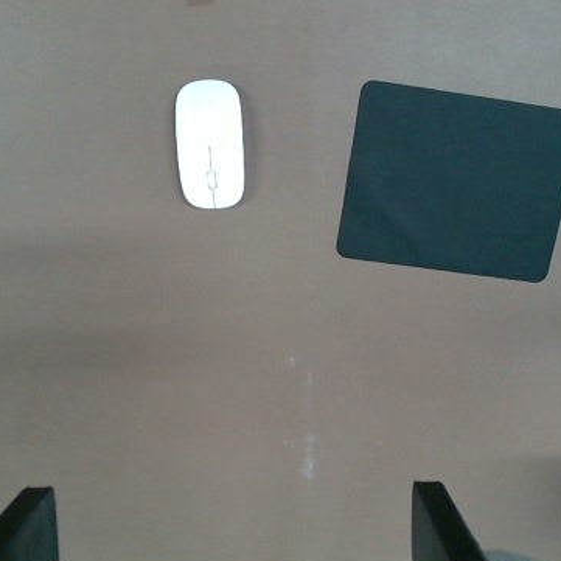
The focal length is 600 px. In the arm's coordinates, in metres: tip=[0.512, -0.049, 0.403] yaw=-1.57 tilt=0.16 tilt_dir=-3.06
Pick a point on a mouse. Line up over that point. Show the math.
Mouse: at (210, 109)
Going straight down, the gripper lands at: (257, 228)
Error right in the picture ≈ -0.039 m
Error up in the picture ≈ 0.109 m
Picture right, in the arm's axes = (cos(yaw), sin(yaw)) = (cos(-1.57), sin(-1.57)) = (0.001, -1.000)
Picture up, in the arm's axes = (-sin(yaw), cos(yaw)) = (1.000, 0.001)
Move = error right × picture right + error up × picture up = -0.039 × (0.001, -1.000) + 0.109 × (1.000, 0.001) = (0.109, 0.039) m
New position = tip + move = (0.512, -0.049) + (0.109, 0.039) = (0.621, -0.010) m
Distance to move = √(0.109² + 0.039²) = 0.116 m
Lined up already (within 0.02 m)? 0.116 ≥ 0.02, so no
